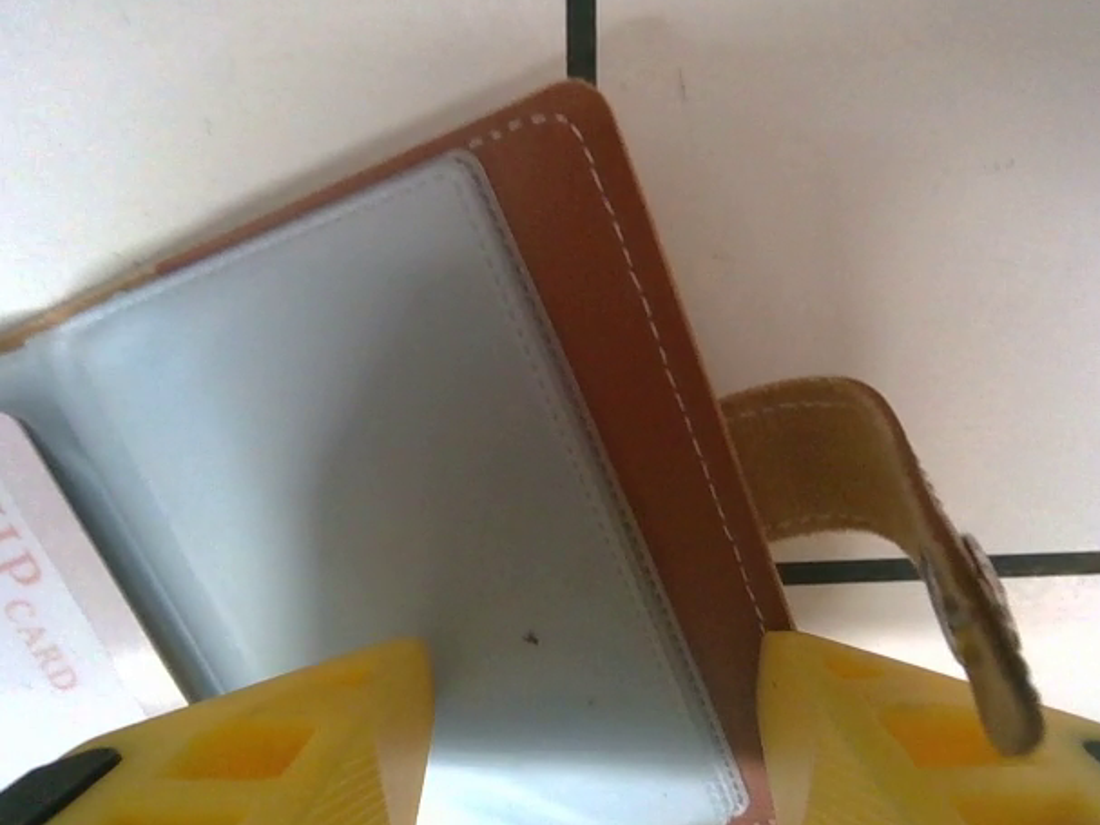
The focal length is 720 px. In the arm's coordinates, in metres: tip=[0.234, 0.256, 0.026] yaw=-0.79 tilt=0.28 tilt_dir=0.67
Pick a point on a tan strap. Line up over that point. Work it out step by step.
Tan strap: pixel (852, 468)
Where the gripper would land: (593, 660)
Offset right in the picture ≈ 0.038 m
Offset up in the picture ≈ 0.024 m
Picture right, in the arm's axes = (cos(yaw), sin(yaw)) = (cos(-0.79), sin(-0.79)) = (0.704, -0.710)
Picture up, in the arm's axes = (-sin(yaw), cos(yaw)) = (0.710, 0.704)
Move = offset right × picture right + offset up × picture up = 0.038 × (0.704, -0.710) + 0.024 × (0.710, 0.704) = (0.044, -0.010) m
Target = tip + move = (0.234, 0.256) + (0.044, -0.010) = (0.278, 0.246) m
Distance to move = √(0.044² + (-0.010)²) = 0.045 m
Lined up to begin with (within 0.02 m)? 0.045 ≥ 0.02, so no
